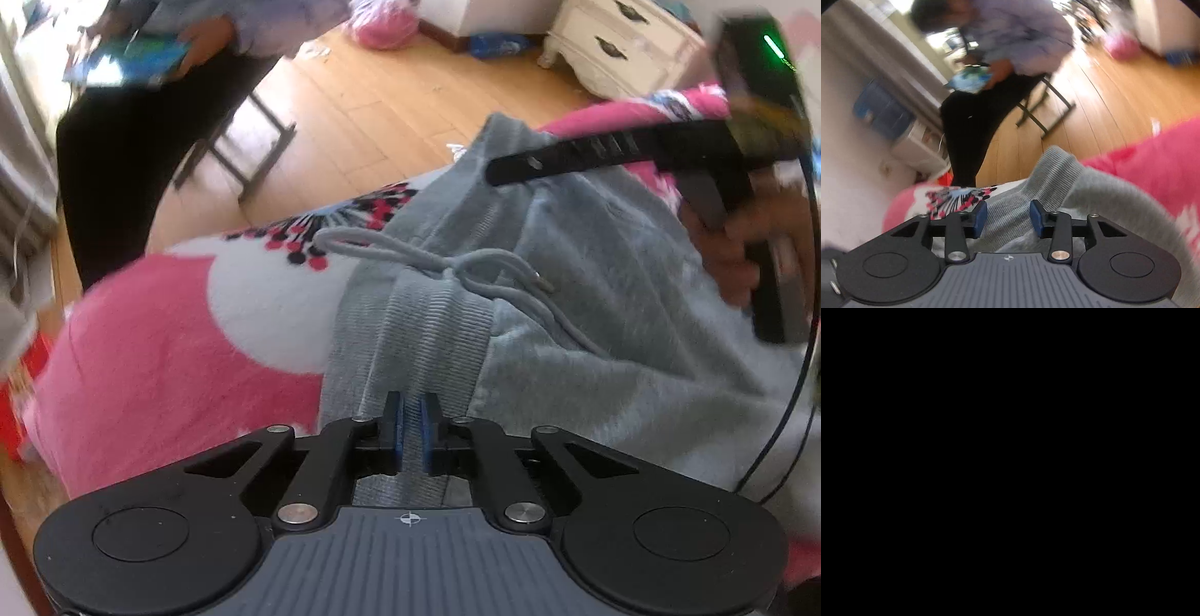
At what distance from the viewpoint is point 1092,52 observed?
1.037m

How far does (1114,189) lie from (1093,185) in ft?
0.058

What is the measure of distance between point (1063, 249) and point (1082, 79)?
110.0cm

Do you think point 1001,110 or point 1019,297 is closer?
point 1019,297

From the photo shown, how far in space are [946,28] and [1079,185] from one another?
604mm

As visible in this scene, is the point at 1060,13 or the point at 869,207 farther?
the point at 869,207

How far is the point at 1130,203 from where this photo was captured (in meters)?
0.113

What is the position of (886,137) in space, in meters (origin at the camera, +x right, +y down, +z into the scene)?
(-0.770, -0.158, 0.925)

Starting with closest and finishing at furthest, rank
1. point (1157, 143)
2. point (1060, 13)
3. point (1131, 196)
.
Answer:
point (1131, 196) → point (1157, 143) → point (1060, 13)

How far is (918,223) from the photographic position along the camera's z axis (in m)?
0.077

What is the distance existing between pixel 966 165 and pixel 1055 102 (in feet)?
1.981

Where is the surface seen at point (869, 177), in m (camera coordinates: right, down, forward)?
(-0.861, 0.093, 0.849)

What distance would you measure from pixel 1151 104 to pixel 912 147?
134.6cm

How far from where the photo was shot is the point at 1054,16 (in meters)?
0.388

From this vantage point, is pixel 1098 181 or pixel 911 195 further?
pixel 911 195

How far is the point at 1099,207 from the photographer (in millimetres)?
122

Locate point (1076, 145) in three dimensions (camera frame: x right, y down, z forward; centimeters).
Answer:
(29.2, -7.5, 72.7)

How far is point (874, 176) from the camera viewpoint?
2.904 feet

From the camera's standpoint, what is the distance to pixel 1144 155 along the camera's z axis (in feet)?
0.489

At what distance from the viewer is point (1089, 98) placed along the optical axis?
2.715 feet

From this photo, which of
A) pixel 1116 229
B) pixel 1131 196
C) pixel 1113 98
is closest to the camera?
pixel 1116 229

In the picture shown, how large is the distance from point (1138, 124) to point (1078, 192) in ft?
2.411

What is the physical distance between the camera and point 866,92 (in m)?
0.695
